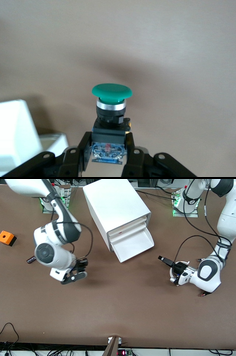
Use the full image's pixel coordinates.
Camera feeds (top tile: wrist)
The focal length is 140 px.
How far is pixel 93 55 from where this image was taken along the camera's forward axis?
32.6cm

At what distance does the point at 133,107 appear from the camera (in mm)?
344

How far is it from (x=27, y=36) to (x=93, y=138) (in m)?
0.329

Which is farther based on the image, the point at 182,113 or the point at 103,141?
the point at 182,113

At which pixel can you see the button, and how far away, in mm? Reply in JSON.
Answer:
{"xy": [111, 96], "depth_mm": 126}

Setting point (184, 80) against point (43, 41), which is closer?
point (184, 80)

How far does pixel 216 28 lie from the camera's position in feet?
0.905

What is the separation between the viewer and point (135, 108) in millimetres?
345

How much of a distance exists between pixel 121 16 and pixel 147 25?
0.056 metres

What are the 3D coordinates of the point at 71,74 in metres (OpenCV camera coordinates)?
(-0.115, -0.034, 0.347)

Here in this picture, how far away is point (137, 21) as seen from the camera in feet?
0.965

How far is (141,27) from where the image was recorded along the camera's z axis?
0.295 metres

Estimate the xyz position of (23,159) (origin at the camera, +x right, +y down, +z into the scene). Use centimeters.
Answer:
(-19.1, 14.1, 28.2)

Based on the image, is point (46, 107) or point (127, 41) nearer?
point (127, 41)

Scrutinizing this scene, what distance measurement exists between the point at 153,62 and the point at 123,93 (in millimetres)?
203

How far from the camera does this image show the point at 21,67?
0.361 meters

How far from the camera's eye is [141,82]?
326mm

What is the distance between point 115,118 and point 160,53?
0.721 ft
